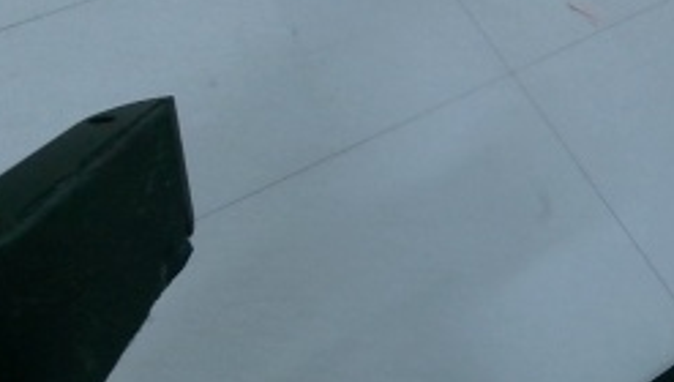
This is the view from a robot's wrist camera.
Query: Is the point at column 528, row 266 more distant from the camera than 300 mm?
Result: No
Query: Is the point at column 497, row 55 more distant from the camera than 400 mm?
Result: No
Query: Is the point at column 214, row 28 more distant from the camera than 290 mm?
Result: No
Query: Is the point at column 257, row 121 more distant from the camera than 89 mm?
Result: Yes
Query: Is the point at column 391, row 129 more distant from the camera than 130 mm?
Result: Yes
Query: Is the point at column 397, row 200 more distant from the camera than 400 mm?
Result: No
